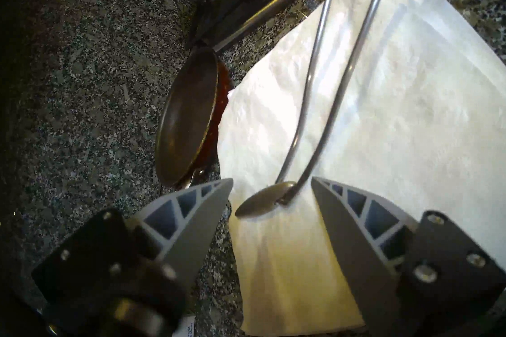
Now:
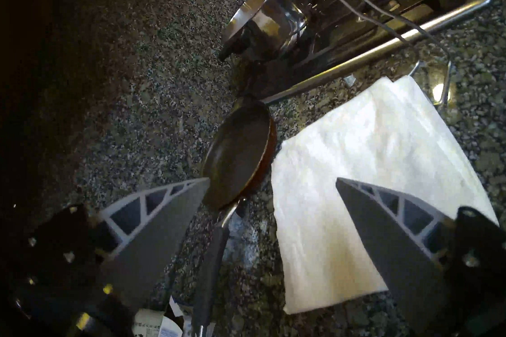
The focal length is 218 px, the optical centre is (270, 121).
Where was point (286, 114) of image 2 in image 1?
[242, 57]
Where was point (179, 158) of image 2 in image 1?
[131, 132]
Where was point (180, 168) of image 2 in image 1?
[135, 144]
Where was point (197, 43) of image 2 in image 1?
out of view
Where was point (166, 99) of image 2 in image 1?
[102, 66]
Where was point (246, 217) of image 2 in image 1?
hidden
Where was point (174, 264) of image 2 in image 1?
hidden
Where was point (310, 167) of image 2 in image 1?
[262, 121]
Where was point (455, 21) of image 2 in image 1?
out of view
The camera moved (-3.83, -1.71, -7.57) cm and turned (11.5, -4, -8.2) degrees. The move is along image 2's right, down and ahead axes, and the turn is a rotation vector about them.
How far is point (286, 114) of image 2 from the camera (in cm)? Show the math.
Same point in image 1: (242, 57)
Lens distortion: small
Without the rotation = (242, 57) rotated by (-11.5, 4, 8.2) degrees = (264, 100)
Parallax in x = 264 - 286 = -22 px
Pixels from centre = 264 - 270 = -6 px
Depth = (focal length * move right - pixels from centre * move ahead) / parallax = (218 * (-3.83) - (-6) * (-7.57)) / (-22) = (-834.94 - 45.42) / (-22) = -880.36 / (-22) = 40.0 cm
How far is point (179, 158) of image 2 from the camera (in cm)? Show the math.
Same point in image 1: (131, 132)
Lens distortion: too large to triangulate
Depth by eye ≈ 47.6 cm
